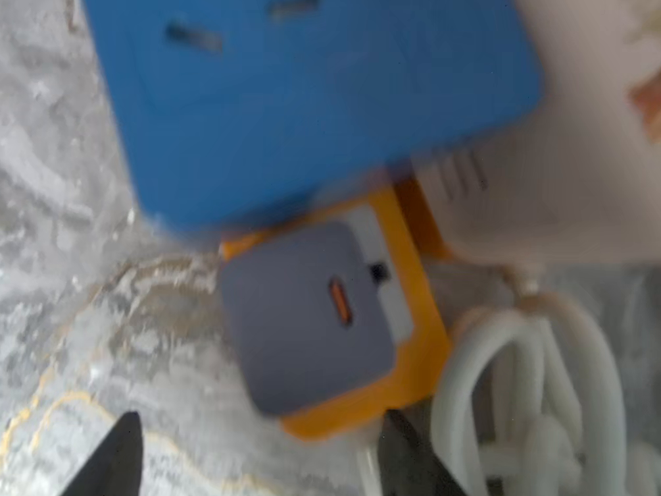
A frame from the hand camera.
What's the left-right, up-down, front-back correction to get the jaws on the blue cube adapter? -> right by 6 mm, up by 77 mm, forward by 3 mm
